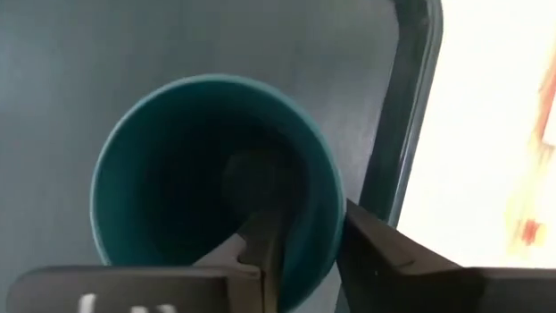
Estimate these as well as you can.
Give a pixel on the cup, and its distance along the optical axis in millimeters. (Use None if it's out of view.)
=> (x=206, y=177), 175 millimeters
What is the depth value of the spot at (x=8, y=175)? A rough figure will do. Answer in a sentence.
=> Looking through the camera, the spot at (x=8, y=175) is about 198 millimeters away.
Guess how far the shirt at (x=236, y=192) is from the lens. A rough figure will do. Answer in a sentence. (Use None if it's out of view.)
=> None
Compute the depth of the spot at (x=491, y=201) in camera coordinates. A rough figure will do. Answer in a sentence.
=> The estimated depth of the spot at (x=491, y=201) from the camera is 228 millimeters.
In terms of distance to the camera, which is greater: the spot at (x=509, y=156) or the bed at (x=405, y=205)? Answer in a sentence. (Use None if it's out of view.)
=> None
